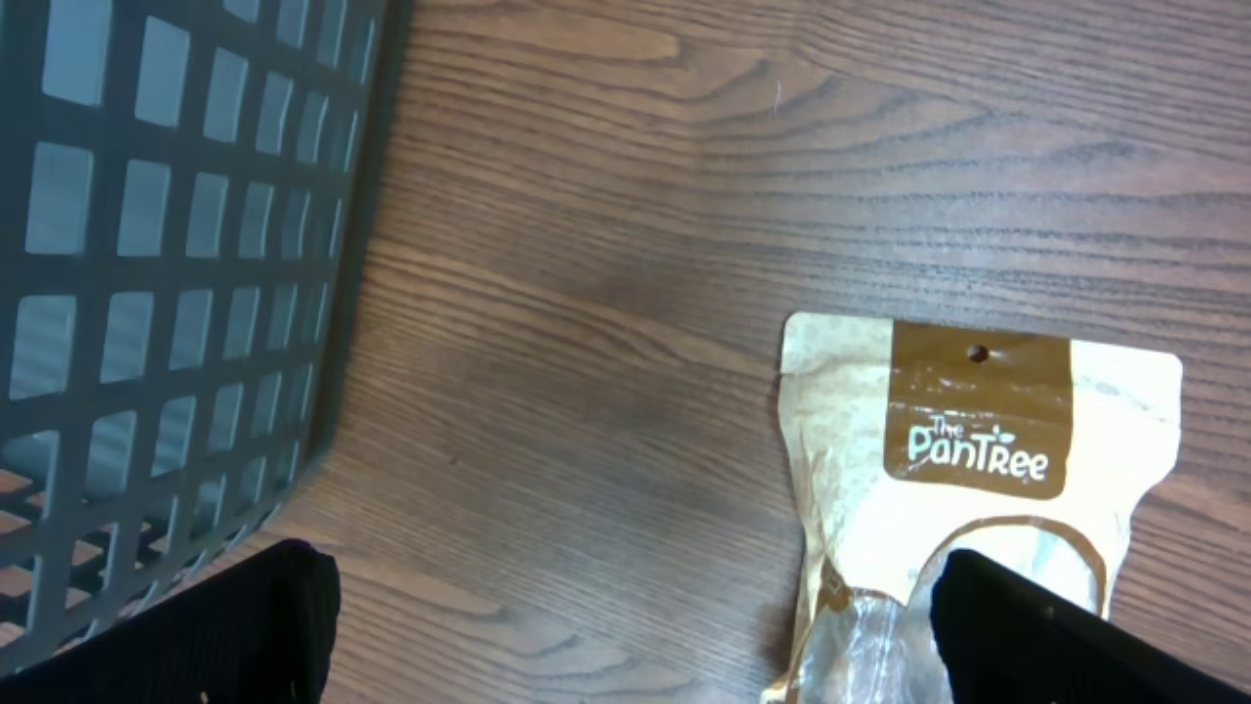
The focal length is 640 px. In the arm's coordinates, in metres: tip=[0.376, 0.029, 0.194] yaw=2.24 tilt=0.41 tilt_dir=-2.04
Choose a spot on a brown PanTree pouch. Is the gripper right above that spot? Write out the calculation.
Brown PanTree pouch: at (984, 440)
Going straight down, the gripper lands at: (705, 391)
Gap right in the image ≈ 0.111 m
Gap up in the image ≈ -0.013 m
Image right, in the arm's axes = (cos(yaw), sin(yaw)) = (cos(2.24), sin(2.24)) = (-0.620, 0.784)
Image up, in the arm's axes = (-sin(yaw), cos(yaw)) = (-0.784, -0.620)
Move = gap right × image right + gap up × image up = 0.111 × (-0.620, 0.784) + (-0.013) × (-0.784, -0.620) = (-0.059, 0.095) m
Target = tip + move = (0.376, 0.029) + (-0.059, 0.095) = (0.317, 0.124) m
Distance to move = √((-0.059)² + 0.095²) = 0.112 m
Lined up (within 0.02 m)? 0.112 ≥ 0.02, so no
